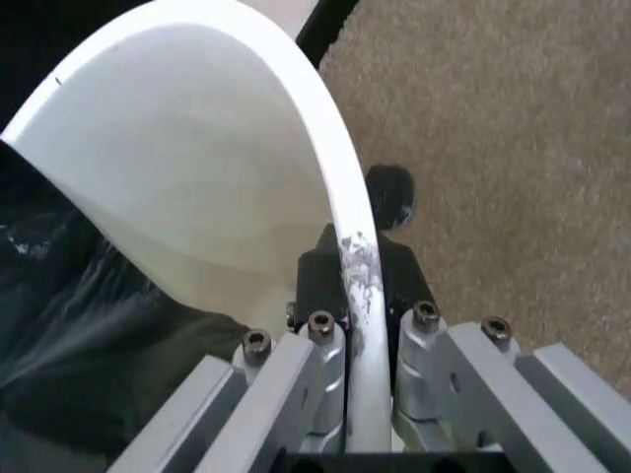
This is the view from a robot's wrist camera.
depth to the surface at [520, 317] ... 0.292 metres.
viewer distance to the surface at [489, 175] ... 0.331 metres.
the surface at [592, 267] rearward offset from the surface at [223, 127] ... 0.082 metres.
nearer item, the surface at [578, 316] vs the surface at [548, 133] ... The surface at [578, 316].
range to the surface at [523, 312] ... 0.291 metres.
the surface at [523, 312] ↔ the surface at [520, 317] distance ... 0.004 metres.
